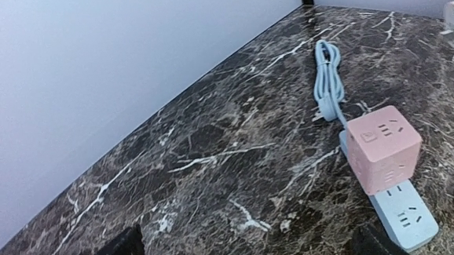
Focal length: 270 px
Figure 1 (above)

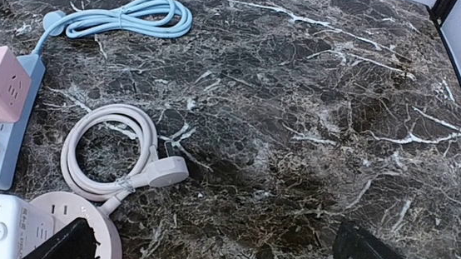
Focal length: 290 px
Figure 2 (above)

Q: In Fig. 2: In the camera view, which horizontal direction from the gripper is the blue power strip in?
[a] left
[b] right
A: [a] left
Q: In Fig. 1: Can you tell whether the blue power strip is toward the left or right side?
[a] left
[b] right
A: [b] right
